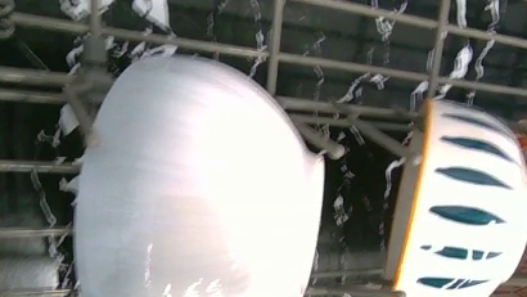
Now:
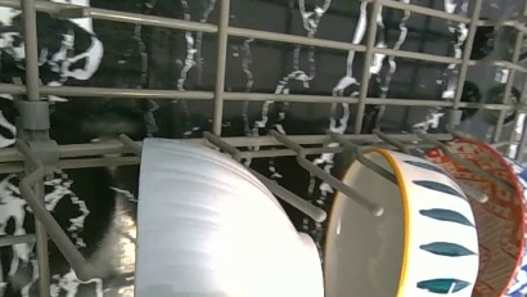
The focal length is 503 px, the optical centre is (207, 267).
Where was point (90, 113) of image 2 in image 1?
hidden
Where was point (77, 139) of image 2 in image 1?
hidden
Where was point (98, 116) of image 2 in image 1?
hidden
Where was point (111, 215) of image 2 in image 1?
hidden
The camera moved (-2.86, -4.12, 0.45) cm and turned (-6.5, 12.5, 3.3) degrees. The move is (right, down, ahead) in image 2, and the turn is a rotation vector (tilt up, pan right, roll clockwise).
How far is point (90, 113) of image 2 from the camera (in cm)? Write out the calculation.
Match in image 1: hidden, so can't triangulate
Depth ≈ 23.8 cm
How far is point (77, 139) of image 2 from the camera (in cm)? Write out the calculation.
Match in image 1: hidden, so can't triangulate
Depth ≈ 23.8 cm
